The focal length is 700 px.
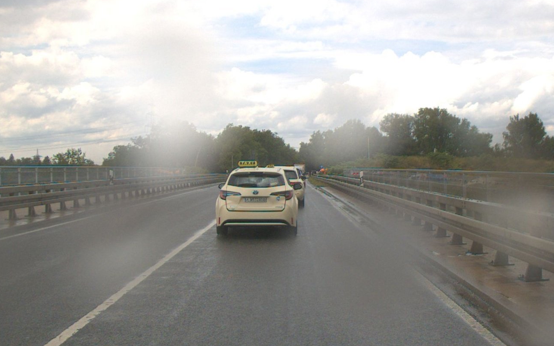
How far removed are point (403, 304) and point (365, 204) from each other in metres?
18.5

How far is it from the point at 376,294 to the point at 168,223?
10.7 m

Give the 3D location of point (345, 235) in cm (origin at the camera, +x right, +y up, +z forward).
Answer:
(149, -131, 1518)

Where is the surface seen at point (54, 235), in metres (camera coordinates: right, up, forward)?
(-4.75, -1.27, 15.11)

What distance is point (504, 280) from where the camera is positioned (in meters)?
8.57

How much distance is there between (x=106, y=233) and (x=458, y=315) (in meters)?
10.0

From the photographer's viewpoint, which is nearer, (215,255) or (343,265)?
(343,265)

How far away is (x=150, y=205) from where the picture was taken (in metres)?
26.4

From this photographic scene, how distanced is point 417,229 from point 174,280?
25.5ft

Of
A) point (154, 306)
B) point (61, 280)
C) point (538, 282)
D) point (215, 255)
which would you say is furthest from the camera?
point (215, 255)

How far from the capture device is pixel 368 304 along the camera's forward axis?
7.69 meters

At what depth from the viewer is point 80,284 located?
29.4 feet

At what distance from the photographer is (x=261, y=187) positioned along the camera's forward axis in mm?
14290

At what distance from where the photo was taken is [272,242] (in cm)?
1389

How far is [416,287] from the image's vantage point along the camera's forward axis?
28.0 feet

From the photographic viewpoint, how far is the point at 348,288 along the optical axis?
336 inches

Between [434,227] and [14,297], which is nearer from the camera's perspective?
[14,297]

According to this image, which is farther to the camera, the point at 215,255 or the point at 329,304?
the point at 215,255

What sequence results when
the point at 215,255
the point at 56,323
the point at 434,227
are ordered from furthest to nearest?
the point at 434,227 > the point at 215,255 > the point at 56,323

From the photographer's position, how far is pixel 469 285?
875 cm

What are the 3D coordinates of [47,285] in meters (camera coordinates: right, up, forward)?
(-2.87, -1.34, 8.88)

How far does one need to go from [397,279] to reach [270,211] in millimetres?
5181

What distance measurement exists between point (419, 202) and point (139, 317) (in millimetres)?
9259
